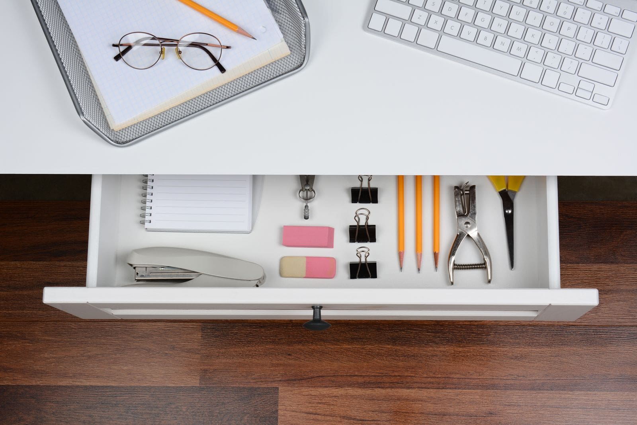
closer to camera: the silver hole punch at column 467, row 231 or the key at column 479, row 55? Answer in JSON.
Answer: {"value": "key"}
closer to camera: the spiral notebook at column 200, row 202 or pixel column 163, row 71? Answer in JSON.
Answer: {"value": "pixel column 163, row 71"}
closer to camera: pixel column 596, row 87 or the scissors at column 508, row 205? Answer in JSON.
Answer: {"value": "pixel column 596, row 87"}
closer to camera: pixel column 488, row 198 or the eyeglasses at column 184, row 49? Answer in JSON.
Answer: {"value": "eyeglasses at column 184, row 49"}
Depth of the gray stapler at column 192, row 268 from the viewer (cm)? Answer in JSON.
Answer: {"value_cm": 80.4}
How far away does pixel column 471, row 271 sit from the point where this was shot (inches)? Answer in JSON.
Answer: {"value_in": 33.7}
